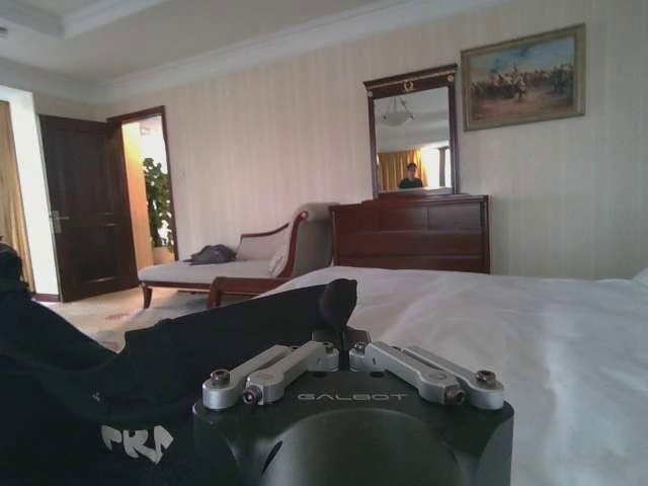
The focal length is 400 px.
Is it the spot at (249, 133) or the spot at (502, 362) that's closer to the camera? Use a full sentence.
From the camera's viewpoint, the closer of the spot at (249, 133) and the spot at (502, 362) is the spot at (502, 362).
What depth does the camera see the spot at (450, 26) at in meters? Use a full sentence.
Looking through the camera, the spot at (450, 26) is about 3.03 meters away.
Are the camera and the spot at (118, 302) less than 2 meters apart? (yes/no)
No.
Estimate the distance from the camera to the spot at (491, 199). Report lengths in meters. Use a full sentence.
The image puts the spot at (491, 199) at a depth of 3.04 meters.
